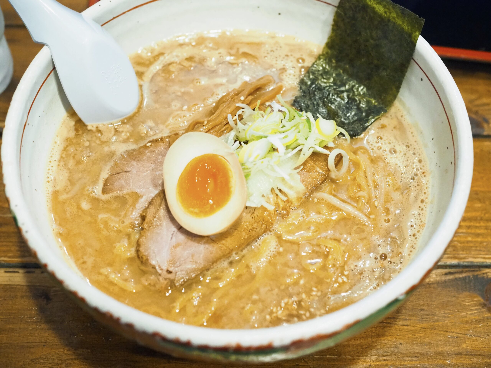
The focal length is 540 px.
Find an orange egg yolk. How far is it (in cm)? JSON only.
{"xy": [204, 185], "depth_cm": 26.4}
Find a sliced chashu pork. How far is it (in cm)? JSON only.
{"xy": [211, 249], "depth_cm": 27.1}
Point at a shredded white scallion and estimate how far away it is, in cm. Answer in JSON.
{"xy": [279, 149], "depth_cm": 28.0}
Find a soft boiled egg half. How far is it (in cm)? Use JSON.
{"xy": [203, 183], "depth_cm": 26.4}
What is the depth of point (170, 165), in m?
0.273
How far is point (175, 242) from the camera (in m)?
0.273
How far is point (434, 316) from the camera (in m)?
0.276
